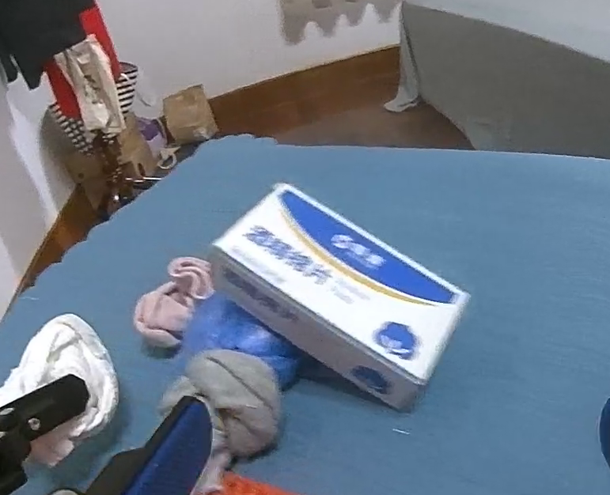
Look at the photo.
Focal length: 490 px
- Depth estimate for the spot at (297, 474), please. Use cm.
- The spot at (297, 474) sits about 18.9 centimetres away.
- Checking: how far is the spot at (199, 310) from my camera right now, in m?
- I'd estimate 0.238 metres.
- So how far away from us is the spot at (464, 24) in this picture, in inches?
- Estimated at 49.9 inches.
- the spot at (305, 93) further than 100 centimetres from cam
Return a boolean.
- true
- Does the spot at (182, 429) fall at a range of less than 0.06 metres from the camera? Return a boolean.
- false
